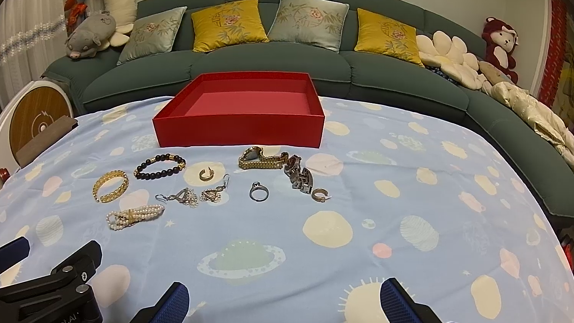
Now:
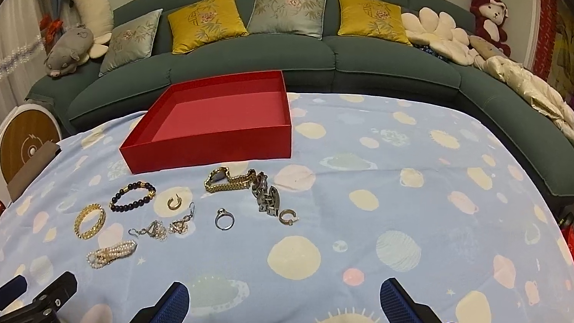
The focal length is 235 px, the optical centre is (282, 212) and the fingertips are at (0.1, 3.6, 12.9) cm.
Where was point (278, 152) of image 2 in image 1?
[309, 141]
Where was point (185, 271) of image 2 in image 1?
[218, 235]
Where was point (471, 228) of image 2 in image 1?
[480, 223]
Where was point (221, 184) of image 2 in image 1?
[255, 162]
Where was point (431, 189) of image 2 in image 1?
[444, 188]
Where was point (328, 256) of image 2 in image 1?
[359, 231]
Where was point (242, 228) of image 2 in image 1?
[276, 201]
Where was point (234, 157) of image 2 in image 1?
[266, 141]
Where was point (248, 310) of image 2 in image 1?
[284, 274]
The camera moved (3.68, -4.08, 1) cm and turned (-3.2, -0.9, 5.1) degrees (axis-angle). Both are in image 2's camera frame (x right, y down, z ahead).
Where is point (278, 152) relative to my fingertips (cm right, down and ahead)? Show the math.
Same point in image 1: (309, 141)
Lens distortion: small
With the camera's turn undone = (309, 141) rotated by (3.2, 0.9, -5.1) degrees = (306, 124)
Disparity in x = 306 - 278 = 28 px
Pixels from centre = 306 - 282 = 24 px
Depth = (focal length * move right - pixels from centre * move ahead) / disparity = (235 * 3.68 - 24 * 1) / 28 = (864.8 - 24) / 28 = 840.8 / 28 = 30.0 cm
Right of the camera = (x - centre x) * depth / focal length = (278 - 282) * 30.0 / 235 = -0.5 cm
Down from the camera = (y - centre y) * depth / focal length = (152 - 212) * 30.0 / 235 = -7.7 cm
From the fingertips = (right, down, depth) - fingertips = (-0.5, -7.7, 30.0) - (0.1, 3.6, 12.9) = (-0.6, -11.3, 17.1) cm
Would the fingertips close on that exact spot? no
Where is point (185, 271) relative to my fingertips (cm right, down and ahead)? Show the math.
Same point in image 1: (218, 235)
Lens distortion: too large to triangulate
Depth ≈ 20.3 cm
Right of the camera ≈ -9.1 cm
Down from the camera ≈ 5.5 cm
From the fingertips = (right, down, depth) - fingertips = (-9.1, 5.5, 20.3) - (0.1, 3.6, 12.9) = (-9.2, 1.9, 7.4) cm
Would the fingertips close on that exact spot? no
